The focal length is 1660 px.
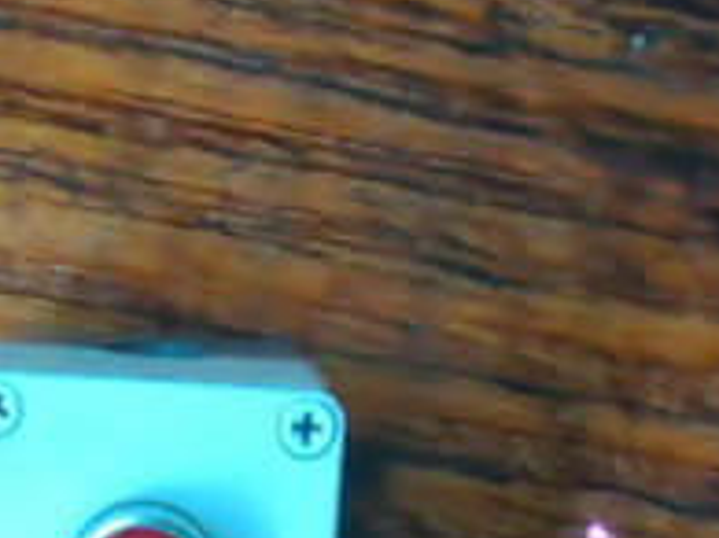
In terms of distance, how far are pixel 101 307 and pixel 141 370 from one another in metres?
0.071

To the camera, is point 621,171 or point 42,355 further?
point 621,171

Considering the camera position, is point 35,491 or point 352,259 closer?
point 35,491

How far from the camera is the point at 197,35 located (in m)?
0.392

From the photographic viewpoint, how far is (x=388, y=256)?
401mm

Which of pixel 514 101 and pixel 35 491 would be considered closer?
pixel 35 491

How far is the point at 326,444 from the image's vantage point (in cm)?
31.9

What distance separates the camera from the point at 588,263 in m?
0.407

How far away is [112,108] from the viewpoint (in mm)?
391

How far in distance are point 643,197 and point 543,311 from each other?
0.036 m

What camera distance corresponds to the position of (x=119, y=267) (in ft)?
1.292

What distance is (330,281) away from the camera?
40.0cm

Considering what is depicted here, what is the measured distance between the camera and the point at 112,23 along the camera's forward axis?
389 millimetres

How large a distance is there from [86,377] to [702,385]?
0.167m

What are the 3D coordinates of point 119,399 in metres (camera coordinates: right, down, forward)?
(-0.045, 0.025, 0.313)

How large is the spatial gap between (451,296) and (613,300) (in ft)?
0.128

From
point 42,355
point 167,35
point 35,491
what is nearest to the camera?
point 35,491

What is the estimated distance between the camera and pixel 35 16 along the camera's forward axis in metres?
0.387

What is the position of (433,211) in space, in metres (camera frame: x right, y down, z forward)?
(0.018, -0.014, 0.402)

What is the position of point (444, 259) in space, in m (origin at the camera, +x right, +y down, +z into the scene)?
(0.020, -0.002, 0.403)

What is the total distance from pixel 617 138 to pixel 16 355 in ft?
0.514

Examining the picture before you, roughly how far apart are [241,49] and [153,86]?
0.023 m

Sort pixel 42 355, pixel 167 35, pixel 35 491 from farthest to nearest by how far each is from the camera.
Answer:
pixel 167 35, pixel 42 355, pixel 35 491
